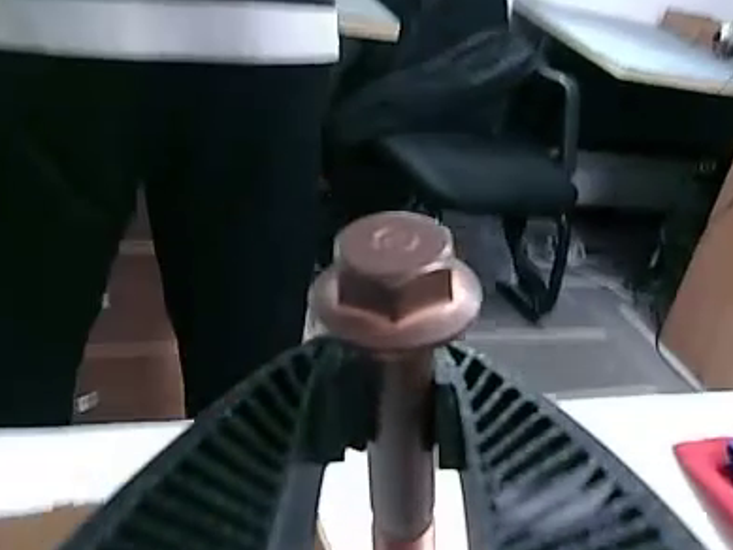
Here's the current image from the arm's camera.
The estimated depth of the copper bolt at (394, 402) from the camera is 0.13 m.
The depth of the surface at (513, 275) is 2.51 m.
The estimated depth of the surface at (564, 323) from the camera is 2.34 m.
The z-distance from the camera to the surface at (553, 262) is 2.52 m.
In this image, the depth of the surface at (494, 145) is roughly 2.21 m.
